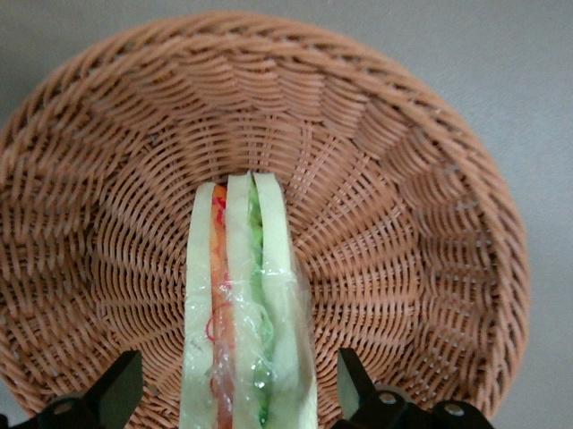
1. What's the z-distance of the basket at (403, 224) from the camera? Measure in centimeters. Answer in JSON.
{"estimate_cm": 20.2}
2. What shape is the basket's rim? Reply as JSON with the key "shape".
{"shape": "round"}
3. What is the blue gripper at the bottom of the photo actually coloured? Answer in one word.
Black
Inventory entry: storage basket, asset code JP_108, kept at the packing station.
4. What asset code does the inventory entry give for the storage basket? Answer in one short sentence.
The storage basket's asset code is JP_108.
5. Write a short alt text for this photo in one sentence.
A wrapped sandwich is seen from above in a woven basket, with two black gripper fingers at the bottom edge.
